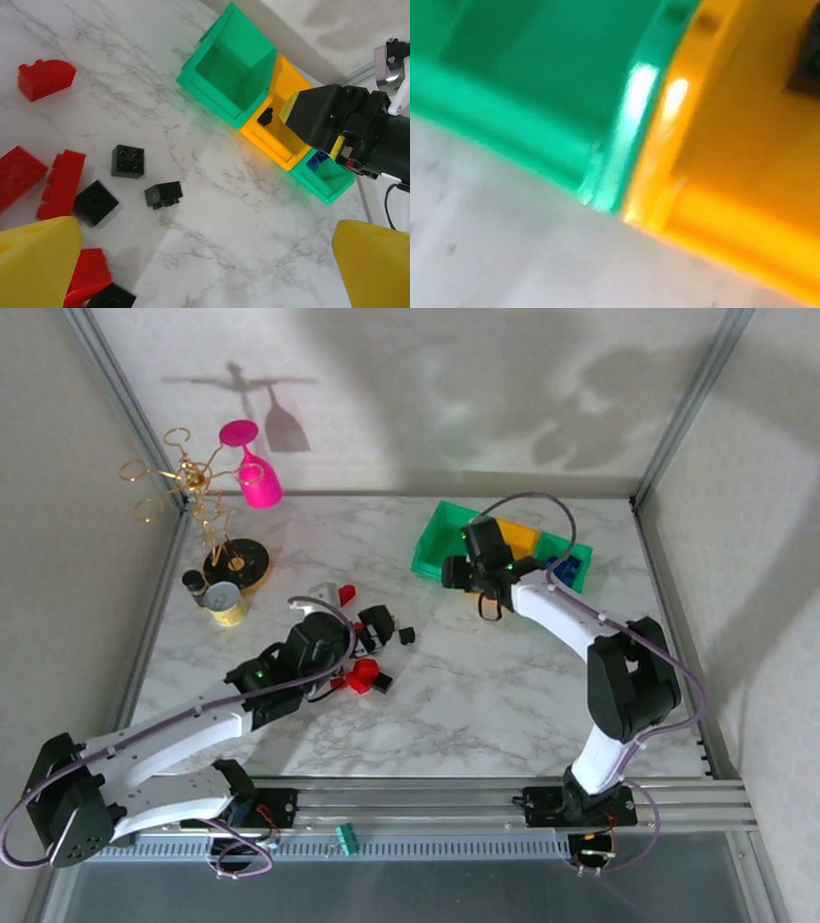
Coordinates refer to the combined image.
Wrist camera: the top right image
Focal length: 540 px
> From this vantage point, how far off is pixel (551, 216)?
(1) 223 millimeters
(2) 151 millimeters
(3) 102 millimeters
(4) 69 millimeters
(1) 223 millimeters
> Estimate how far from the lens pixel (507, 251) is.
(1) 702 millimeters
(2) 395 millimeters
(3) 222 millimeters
(3) 222 millimeters
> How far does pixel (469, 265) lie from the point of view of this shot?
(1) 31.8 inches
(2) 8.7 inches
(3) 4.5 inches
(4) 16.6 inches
(2) 8.7 inches
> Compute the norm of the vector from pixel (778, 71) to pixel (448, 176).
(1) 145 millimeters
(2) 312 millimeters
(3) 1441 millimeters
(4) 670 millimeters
(1) 145 millimeters
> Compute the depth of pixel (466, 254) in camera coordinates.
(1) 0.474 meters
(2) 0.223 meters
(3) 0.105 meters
(2) 0.223 meters
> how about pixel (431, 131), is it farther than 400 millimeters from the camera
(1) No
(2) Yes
(1) No
